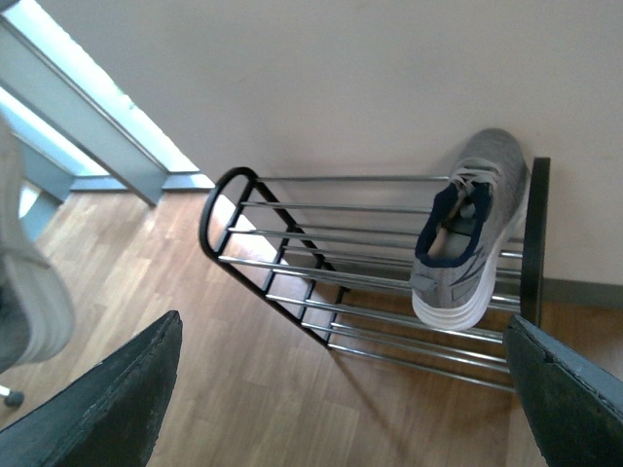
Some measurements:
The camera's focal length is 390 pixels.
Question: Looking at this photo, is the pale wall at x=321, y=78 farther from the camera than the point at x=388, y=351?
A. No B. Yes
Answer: A.

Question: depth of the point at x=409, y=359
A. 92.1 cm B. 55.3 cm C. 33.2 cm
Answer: A.

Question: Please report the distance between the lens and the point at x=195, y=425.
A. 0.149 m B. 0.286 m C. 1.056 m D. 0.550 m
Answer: C.

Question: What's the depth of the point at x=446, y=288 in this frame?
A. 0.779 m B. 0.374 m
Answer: B.

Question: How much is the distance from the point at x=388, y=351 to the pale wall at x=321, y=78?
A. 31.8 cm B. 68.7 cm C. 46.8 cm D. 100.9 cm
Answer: B.

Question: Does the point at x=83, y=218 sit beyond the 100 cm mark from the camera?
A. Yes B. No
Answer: A.

